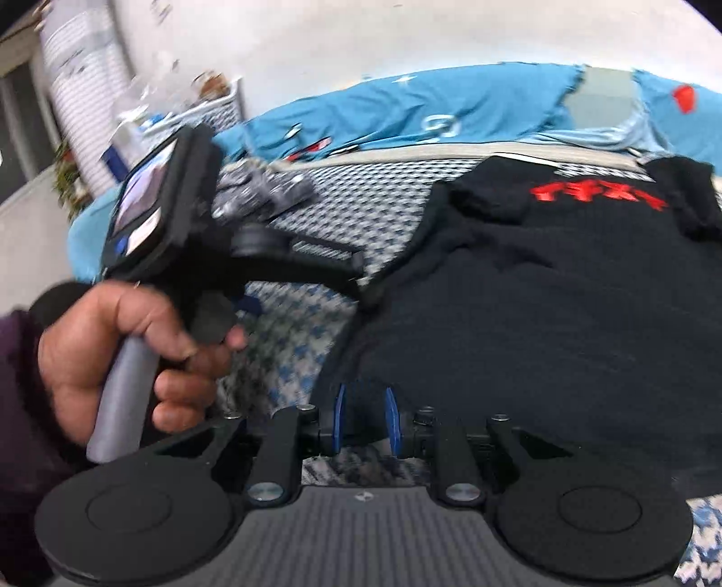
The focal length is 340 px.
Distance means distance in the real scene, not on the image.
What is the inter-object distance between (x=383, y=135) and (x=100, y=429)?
27.17 inches

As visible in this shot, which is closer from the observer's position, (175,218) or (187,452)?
(187,452)

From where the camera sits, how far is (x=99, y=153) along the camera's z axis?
1.01 metres

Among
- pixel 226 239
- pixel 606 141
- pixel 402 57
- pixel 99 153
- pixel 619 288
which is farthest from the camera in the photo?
pixel 99 153

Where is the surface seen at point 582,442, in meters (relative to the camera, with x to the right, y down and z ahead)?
(0.112, 0.066, 0.137)

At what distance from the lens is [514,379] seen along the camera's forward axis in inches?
7.27

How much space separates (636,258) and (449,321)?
182 mm

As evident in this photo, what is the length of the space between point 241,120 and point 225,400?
1.03 m

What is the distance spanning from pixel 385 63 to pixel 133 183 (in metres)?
0.69

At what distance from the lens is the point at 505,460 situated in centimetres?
6.9

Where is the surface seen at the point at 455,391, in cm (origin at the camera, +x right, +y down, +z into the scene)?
(5.5, 4.6, 19.3)

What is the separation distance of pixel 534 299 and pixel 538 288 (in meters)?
0.01

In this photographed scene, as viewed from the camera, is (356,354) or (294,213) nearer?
(356,354)

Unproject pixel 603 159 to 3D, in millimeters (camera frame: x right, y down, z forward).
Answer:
(375, -241, 386)

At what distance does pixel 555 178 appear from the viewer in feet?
1.05

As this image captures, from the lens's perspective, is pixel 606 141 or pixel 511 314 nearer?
pixel 511 314

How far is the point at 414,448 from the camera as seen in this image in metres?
0.09

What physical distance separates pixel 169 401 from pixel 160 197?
10.9 centimetres

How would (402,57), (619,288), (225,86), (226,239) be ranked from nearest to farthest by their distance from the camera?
(226,239) → (619,288) → (402,57) → (225,86)

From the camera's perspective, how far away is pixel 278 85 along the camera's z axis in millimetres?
808

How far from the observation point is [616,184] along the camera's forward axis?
0.27 m

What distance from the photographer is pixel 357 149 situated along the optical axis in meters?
0.68

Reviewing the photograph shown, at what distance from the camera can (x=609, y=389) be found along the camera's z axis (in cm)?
15.2
